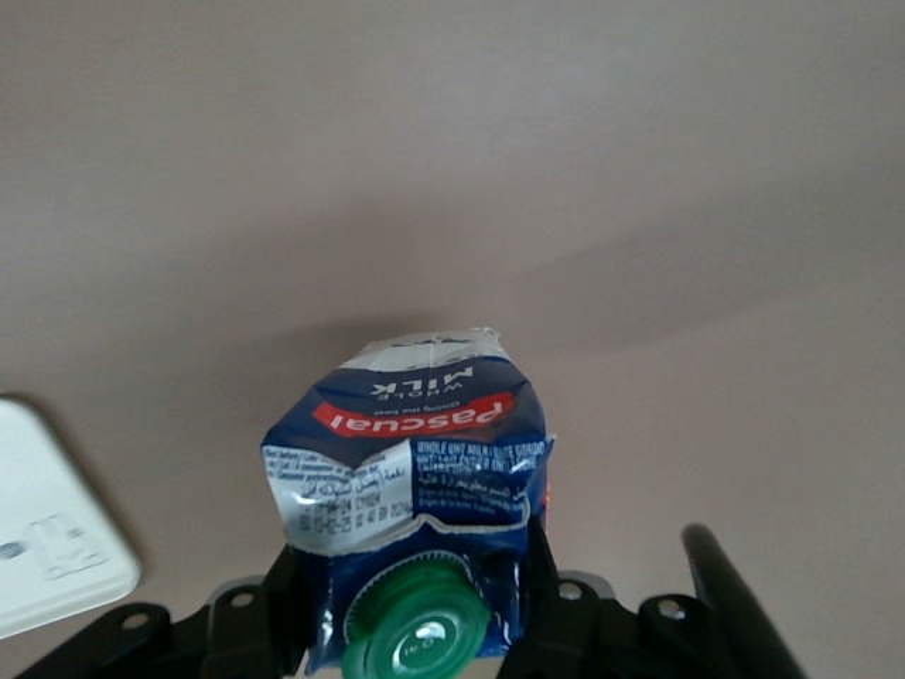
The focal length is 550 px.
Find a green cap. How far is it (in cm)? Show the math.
Location: (416, 625)
Edges: (348, 618), (488, 618)
Size in the image = 488 - 348 = 140 px
Real size ~ 3.3 cm
Distance from the camera = focal length * real size / size in the image = 550 * 3.3 / 140 = 13.0 cm
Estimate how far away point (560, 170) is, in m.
0.41
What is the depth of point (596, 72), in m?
0.39
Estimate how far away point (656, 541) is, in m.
0.53
